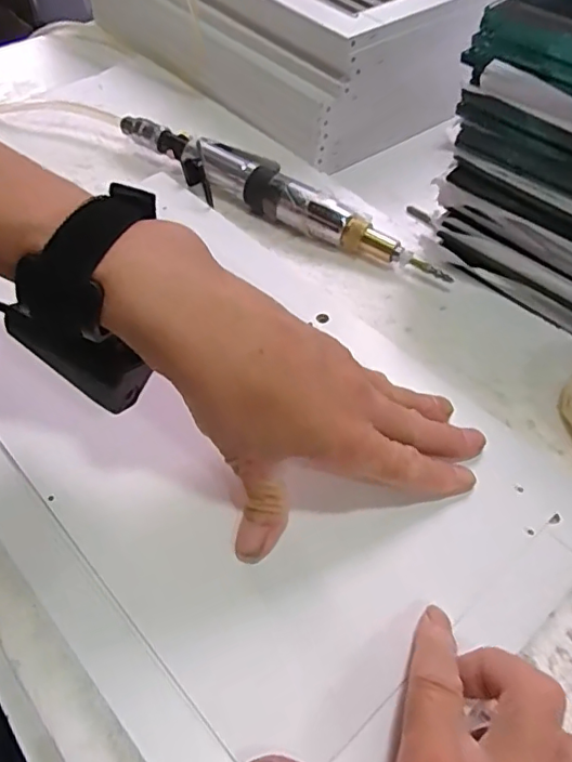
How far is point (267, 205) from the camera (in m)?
0.47
